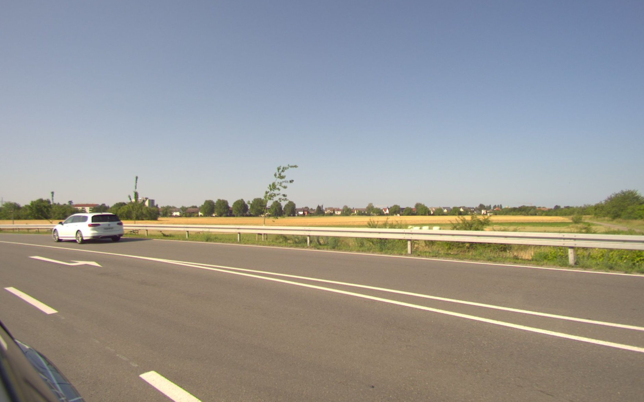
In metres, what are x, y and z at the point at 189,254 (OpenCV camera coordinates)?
(-4.42, 1.75, 11.38)

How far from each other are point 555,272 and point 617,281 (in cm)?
103

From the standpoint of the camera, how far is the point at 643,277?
269 inches

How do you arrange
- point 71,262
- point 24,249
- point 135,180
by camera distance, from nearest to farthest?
point 71,262
point 24,249
point 135,180

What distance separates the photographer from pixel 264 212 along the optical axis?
20160mm

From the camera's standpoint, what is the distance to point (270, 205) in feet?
67.1

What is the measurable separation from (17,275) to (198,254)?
4.54 metres

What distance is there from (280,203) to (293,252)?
9670mm

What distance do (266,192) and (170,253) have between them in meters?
8.92

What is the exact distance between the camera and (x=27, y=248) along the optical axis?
1559 centimetres

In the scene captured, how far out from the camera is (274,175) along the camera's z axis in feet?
67.1

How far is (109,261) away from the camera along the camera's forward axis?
10.4 meters

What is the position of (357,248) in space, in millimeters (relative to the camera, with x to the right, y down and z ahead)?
(1297, 1692, 12665)

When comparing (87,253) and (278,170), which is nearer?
(87,253)

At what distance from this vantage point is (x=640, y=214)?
7561cm

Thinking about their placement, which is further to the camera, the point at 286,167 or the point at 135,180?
the point at 135,180

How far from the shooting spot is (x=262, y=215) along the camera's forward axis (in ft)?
66.9

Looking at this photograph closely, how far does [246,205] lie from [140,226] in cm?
629

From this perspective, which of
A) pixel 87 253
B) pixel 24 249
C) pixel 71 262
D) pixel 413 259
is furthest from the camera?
pixel 24 249

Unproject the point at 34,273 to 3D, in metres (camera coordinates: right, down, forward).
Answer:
(-7.17, 1.76, 8.41)

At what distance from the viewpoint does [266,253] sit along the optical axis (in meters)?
11.4

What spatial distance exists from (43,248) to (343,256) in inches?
562

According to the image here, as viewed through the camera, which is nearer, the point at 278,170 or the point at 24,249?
the point at 24,249
